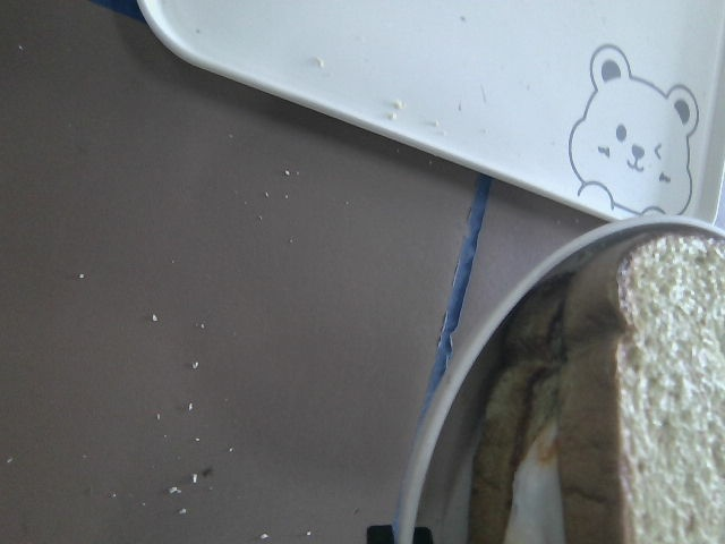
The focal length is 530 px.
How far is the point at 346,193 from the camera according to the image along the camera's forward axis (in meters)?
0.273

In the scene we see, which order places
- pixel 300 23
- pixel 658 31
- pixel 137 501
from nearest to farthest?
pixel 137 501 < pixel 300 23 < pixel 658 31

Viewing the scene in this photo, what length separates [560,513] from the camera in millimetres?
135

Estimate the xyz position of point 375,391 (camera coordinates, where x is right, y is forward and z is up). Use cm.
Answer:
(0.7, 28.3, -6.2)

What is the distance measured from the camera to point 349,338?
27.6 cm

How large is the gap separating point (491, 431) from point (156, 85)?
7.96 inches

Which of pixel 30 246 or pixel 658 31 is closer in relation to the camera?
pixel 30 246

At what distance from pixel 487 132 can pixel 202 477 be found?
238mm

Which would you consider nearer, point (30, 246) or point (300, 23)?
point (30, 246)

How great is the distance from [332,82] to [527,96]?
4.86 inches

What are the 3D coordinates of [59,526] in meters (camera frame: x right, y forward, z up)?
(-0.131, 0.226, -0.108)

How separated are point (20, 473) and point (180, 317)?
0.296 feet

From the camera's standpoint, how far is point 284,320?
0.262m

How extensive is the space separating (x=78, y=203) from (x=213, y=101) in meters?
0.075

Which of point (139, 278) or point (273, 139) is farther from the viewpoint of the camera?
point (273, 139)

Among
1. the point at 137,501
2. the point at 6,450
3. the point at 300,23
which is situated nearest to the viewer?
the point at 6,450

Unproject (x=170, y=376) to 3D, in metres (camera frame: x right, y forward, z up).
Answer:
(-0.088, 0.242, -0.047)

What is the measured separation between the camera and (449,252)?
29.8cm

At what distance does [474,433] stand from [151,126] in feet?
0.618

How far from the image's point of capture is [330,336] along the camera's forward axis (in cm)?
27.2

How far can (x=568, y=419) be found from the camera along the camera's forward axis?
143mm

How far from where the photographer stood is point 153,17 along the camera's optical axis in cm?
22.7

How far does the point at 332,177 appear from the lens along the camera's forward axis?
0.270 m
